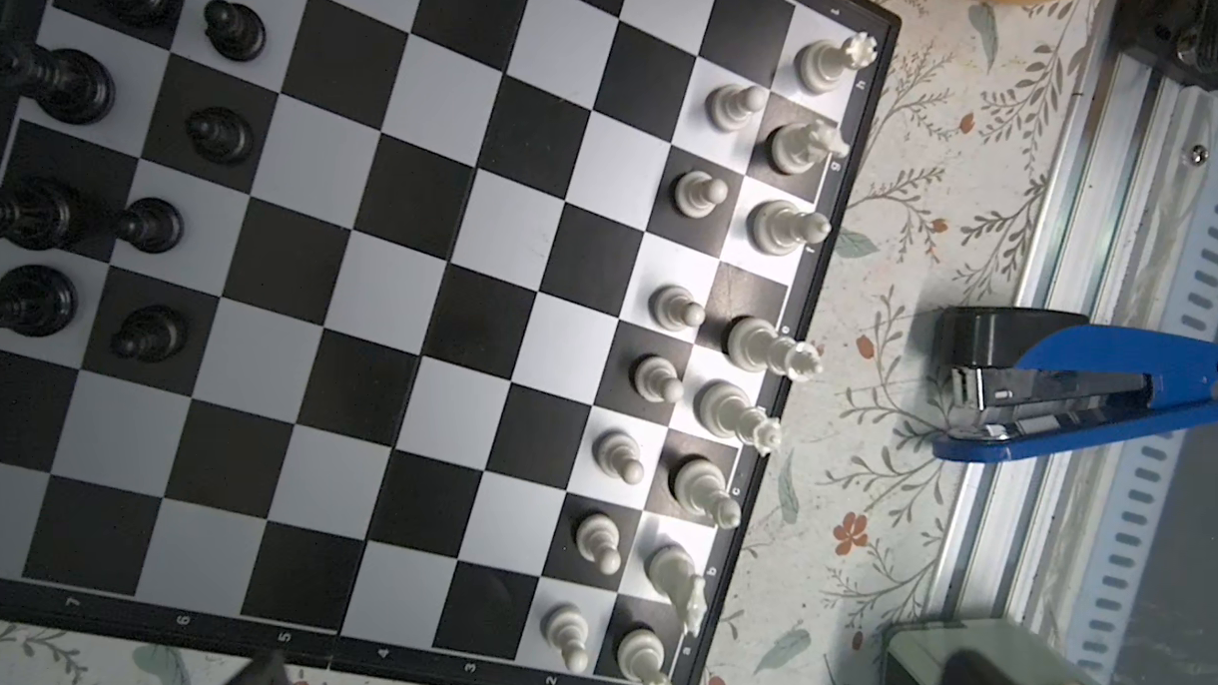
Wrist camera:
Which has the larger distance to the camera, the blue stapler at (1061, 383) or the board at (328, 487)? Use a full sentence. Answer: Between the blue stapler at (1061, 383) and the board at (328, 487), the one lying at greater depth is the blue stapler.
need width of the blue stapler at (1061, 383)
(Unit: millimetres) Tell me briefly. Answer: In reality, the blue stapler at (1061, 383) is 53 mm wide.
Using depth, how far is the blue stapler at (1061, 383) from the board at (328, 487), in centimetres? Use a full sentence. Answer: As the crow flies, the blue stapler at (1061, 383) to the board at (328, 487) is 30 cm.
